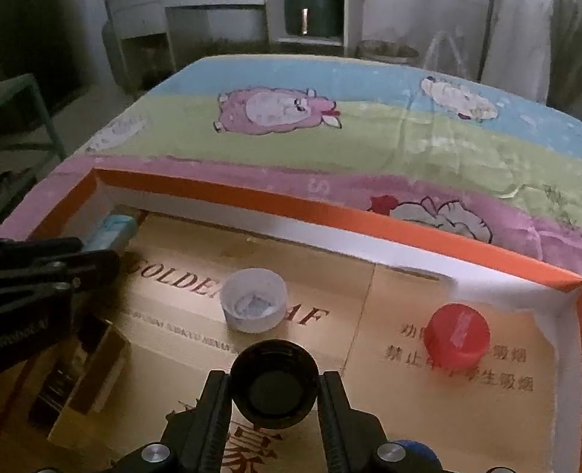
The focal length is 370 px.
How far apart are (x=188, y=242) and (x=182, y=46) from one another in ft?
5.867

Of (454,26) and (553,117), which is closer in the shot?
(553,117)

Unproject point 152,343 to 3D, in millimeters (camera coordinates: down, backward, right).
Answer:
(49, -162, -65)

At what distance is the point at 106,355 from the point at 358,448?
118mm

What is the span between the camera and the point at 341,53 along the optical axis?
4.737 ft

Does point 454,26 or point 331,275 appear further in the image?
point 454,26

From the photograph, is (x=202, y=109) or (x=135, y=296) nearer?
(x=135, y=296)

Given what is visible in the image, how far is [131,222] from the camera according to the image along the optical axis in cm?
20.0

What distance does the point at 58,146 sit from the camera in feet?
4.491

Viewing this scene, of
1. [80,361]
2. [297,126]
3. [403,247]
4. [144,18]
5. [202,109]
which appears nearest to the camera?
[80,361]

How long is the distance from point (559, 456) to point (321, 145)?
0.254 m

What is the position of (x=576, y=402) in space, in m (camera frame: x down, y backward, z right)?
(0.066, -0.115, 0.127)

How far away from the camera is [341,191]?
0.239m

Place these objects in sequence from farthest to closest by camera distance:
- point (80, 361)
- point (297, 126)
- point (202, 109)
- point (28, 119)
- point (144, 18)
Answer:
point (28, 119), point (144, 18), point (202, 109), point (297, 126), point (80, 361)

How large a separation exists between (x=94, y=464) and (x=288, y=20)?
168.7 cm

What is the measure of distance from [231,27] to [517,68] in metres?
1.343

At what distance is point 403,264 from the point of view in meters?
0.183

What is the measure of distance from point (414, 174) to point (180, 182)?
0.520 feet

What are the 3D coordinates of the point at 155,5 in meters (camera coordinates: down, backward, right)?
(-1.108, -1.422, -0.610)

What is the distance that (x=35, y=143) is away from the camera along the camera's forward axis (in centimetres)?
147.2

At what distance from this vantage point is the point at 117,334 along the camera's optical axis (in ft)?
0.489

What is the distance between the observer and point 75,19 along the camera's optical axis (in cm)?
197.6

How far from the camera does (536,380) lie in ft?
0.442
